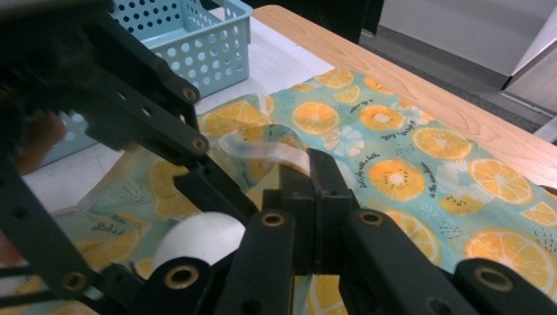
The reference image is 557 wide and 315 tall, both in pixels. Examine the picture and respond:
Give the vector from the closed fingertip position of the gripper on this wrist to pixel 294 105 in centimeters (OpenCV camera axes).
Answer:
(1.0, -6.4, 20.8)

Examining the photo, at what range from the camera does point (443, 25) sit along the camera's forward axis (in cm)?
142.7

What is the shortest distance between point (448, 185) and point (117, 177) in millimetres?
273

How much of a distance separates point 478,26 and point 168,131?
1.66 metres

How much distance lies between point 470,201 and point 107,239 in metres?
0.29

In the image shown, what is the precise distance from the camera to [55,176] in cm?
26.9

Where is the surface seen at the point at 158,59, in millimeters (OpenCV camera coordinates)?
(-39, -32, 92)

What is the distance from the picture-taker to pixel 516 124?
120.5 centimetres

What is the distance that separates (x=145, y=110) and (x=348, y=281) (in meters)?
0.09

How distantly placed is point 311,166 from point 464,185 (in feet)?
0.63

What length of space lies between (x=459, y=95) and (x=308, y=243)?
61.21 inches

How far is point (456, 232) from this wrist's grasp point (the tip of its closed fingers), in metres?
0.17

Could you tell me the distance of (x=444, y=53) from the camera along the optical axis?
1474mm

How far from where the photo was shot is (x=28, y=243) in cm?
7.5

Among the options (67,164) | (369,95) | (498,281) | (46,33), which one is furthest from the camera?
(369,95)

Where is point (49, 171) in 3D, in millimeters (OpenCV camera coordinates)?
(-221, 14, 273)

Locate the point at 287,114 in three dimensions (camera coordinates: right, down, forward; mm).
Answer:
(10, -46, 311)

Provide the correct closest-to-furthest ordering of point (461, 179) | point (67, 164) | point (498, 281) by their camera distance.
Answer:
point (498, 281)
point (461, 179)
point (67, 164)

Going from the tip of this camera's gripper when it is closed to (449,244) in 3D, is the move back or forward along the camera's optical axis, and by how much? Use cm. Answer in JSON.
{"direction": "forward", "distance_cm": 9.7}

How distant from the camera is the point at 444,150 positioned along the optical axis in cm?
25.9

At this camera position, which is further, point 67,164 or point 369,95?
point 369,95

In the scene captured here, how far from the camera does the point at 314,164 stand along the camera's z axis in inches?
4.14

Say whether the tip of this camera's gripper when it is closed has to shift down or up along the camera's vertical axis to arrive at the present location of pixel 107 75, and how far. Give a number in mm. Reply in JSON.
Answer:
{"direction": "up", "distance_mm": 35}

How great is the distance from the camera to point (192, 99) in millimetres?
101

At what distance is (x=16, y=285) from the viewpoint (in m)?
0.18

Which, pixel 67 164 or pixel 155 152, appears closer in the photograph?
pixel 155 152
